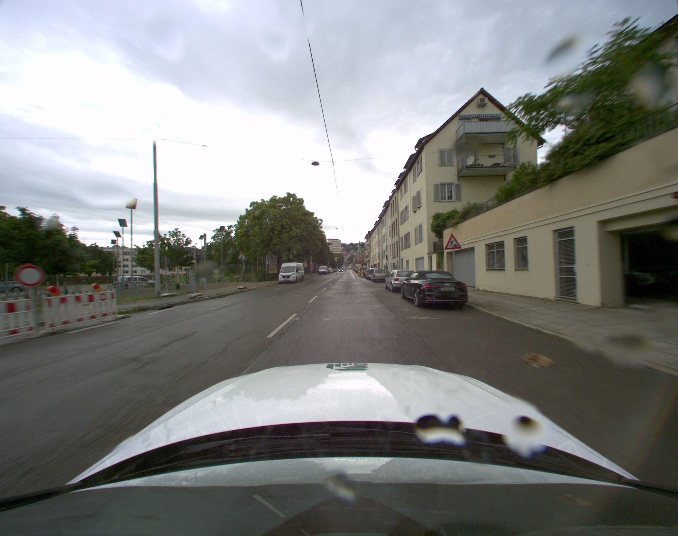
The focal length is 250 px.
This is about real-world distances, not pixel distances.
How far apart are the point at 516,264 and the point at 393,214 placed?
29.5 m

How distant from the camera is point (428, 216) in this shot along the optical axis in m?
23.8

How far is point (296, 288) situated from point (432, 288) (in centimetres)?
1363

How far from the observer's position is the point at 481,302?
966 centimetres

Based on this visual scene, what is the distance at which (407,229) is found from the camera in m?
32.0

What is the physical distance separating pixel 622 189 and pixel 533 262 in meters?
3.85

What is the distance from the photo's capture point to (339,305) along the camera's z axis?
10421 mm

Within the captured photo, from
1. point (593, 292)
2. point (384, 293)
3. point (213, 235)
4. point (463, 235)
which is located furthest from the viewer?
point (213, 235)

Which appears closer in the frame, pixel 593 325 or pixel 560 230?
pixel 593 325

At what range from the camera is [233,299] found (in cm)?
1394

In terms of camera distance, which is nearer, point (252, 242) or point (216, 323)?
point (216, 323)

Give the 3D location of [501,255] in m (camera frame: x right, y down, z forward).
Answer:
(8.82, -0.59, 14.18)

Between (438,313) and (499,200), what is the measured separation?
742cm

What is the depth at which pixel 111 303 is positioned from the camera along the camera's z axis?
9.18 m

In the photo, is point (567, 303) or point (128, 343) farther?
point (567, 303)

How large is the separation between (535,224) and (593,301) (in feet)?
11.6

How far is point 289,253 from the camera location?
3455 cm

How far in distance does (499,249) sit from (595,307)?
7213 millimetres

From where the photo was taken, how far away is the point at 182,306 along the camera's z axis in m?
12.1

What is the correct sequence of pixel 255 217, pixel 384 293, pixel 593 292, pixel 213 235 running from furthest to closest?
1. pixel 213 235
2. pixel 255 217
3. pixel 384 293
4. pixel 593 292

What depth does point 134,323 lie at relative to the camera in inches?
318

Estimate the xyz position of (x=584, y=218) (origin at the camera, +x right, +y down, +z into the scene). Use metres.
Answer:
(7.53, -1.50, 7.94)

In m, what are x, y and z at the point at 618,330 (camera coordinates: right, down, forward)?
(5.80, 1.34, 5.36)
